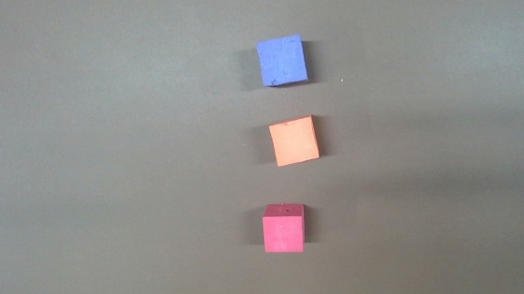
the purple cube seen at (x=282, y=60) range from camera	49 cm
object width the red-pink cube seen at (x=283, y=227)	6 cm
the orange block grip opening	6 cm
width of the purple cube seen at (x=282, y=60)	6 cm
